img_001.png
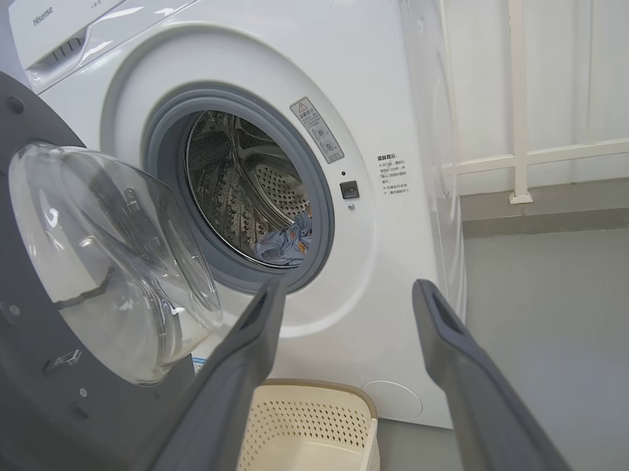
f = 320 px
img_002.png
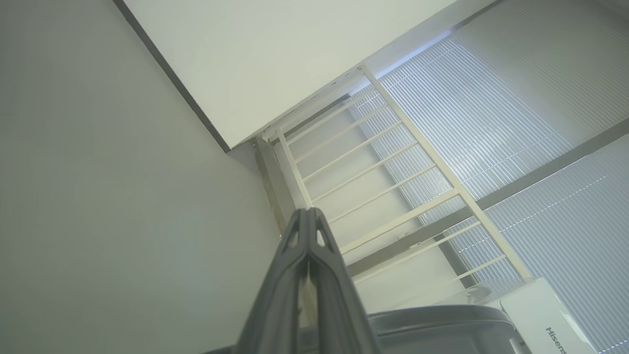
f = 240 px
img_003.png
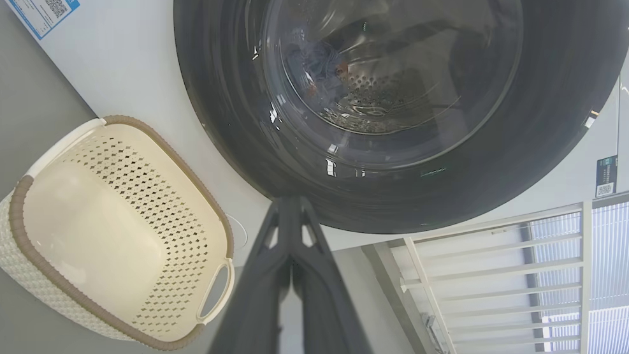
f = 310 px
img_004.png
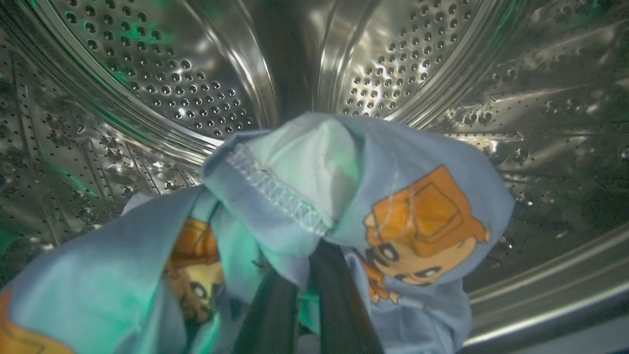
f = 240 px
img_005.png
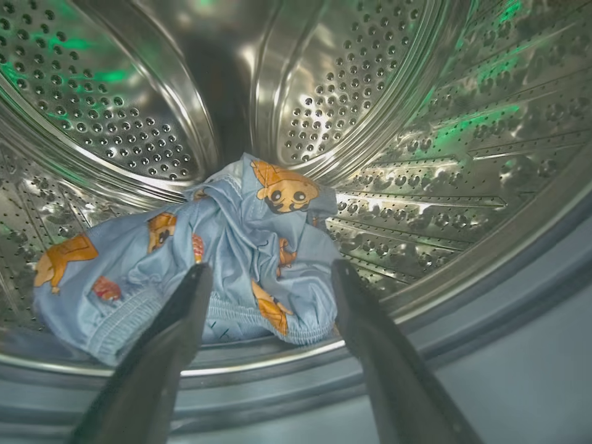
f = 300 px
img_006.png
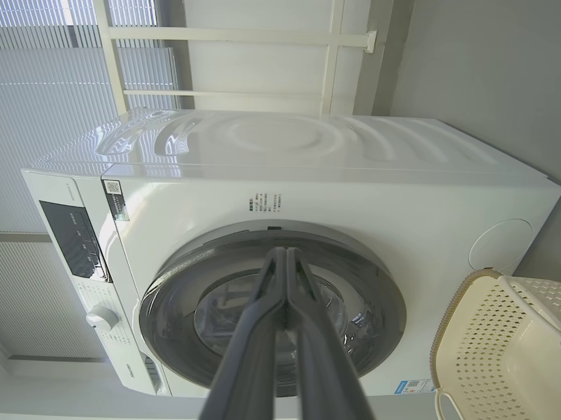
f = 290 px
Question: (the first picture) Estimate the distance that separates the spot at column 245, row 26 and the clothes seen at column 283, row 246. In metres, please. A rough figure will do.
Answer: 0.41

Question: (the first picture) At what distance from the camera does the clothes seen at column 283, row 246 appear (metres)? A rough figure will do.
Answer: 0.67

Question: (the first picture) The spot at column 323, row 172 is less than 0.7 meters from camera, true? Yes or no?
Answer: Yes

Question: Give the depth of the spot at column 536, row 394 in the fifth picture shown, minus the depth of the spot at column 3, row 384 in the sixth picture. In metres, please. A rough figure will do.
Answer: -1.45

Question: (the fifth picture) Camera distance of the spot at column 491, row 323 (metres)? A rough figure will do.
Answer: 0.15

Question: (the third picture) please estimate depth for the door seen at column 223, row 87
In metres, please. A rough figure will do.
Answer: 0.38

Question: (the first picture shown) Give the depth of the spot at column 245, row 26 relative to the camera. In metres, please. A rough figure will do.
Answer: 0.35

